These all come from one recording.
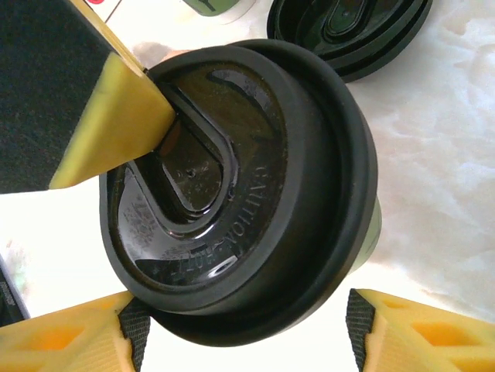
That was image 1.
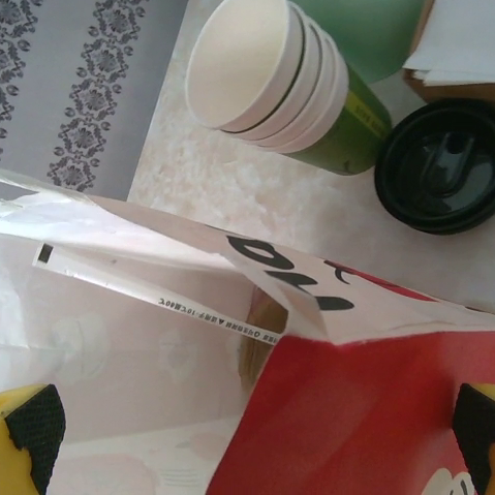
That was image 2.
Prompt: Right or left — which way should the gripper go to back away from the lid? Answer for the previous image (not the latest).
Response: left

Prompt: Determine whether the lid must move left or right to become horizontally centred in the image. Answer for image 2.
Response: left

